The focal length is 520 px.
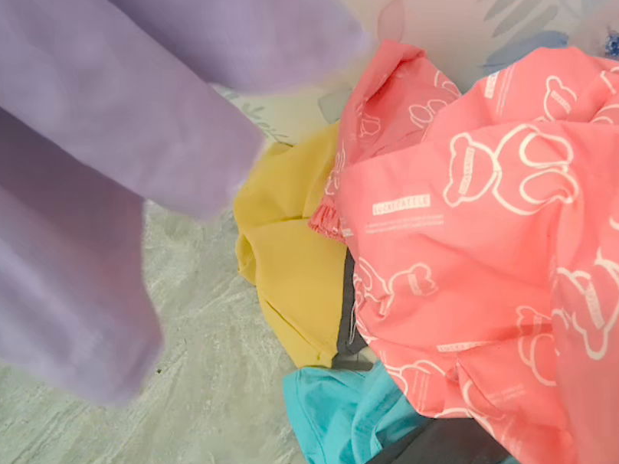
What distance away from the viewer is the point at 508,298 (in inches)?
10.17

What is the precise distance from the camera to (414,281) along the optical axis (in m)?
0.275

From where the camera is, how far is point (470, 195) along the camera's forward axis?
0.224 metres

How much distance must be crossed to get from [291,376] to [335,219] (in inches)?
5.60

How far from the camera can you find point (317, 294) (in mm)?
487

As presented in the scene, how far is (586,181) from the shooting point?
0.179 metres

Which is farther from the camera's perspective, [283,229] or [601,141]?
[283,229]

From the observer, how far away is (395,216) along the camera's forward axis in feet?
0.860

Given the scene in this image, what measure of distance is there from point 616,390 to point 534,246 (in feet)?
0.236

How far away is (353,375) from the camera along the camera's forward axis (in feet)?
1.498

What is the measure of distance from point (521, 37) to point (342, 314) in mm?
306

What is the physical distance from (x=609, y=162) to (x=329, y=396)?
0.347 m

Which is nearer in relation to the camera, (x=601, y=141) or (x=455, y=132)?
(x=601, y=141)

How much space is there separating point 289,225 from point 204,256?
0.191 m

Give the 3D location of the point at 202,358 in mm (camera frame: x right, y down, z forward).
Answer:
(-106, 129, 582)

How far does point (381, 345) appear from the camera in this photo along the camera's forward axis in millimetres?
350

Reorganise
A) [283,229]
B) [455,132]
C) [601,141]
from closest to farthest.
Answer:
[601,141], [455,132], [283,229]

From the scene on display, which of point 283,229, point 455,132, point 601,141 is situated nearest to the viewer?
point 601,141

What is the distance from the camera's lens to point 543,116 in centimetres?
29.1

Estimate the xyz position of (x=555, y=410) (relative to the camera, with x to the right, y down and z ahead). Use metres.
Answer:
(0.114, 0.079, 0.216)

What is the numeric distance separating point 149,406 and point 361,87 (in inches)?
14.74

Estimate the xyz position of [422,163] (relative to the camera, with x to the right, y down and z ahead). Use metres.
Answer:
(0.056, -0.031, 0.249)
